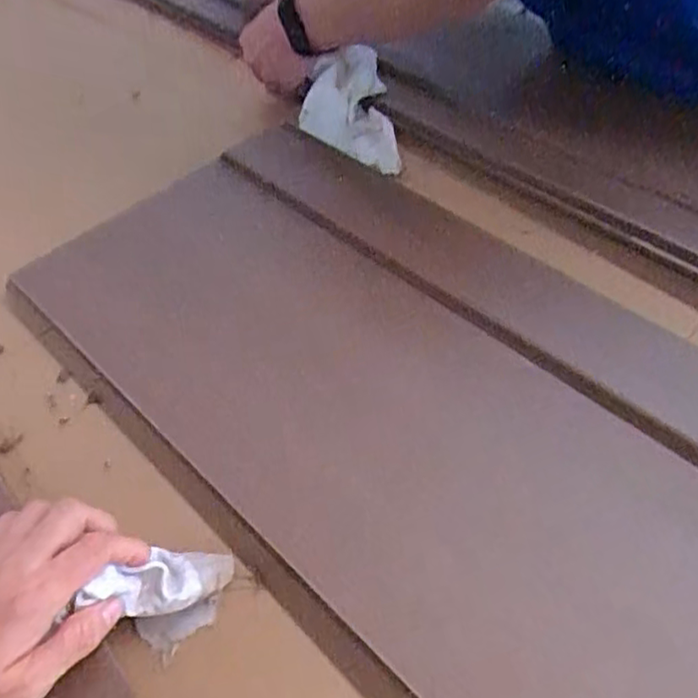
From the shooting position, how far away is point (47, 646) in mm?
316

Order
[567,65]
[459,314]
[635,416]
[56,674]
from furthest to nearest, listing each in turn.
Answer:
[567,65], [459,314], [635,416], [56,674]

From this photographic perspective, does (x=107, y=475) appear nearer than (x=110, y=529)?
No

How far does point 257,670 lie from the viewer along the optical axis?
35.5 centimetres

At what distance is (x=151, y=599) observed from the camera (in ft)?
1.182

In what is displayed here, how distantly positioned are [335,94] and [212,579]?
610mm

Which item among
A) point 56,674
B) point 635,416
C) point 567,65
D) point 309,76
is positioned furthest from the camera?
point 309,76

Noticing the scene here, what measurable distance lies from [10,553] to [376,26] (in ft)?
1.993

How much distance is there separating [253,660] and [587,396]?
0.845 ft

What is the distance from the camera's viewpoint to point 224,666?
35.6cm

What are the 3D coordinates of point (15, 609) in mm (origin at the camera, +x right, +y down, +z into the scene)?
(-159, 124, 314)

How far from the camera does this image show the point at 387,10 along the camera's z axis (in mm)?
660

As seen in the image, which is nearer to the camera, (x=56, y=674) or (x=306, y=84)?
(x=56, y=674)

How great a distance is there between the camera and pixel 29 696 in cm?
30.1

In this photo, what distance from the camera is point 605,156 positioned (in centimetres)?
77.5

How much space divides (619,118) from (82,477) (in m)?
0.639

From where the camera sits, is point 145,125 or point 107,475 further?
point 145,125

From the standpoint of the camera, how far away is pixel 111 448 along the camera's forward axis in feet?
1.450

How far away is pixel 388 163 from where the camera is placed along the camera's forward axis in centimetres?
78.7

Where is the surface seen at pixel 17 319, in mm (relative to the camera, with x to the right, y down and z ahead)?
(-258, -23, 512)

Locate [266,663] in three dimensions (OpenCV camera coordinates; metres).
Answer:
(-0.045, 0.171, 0.357)

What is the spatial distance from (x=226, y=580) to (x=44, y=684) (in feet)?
0.355

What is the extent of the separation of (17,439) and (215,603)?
0.189 meters
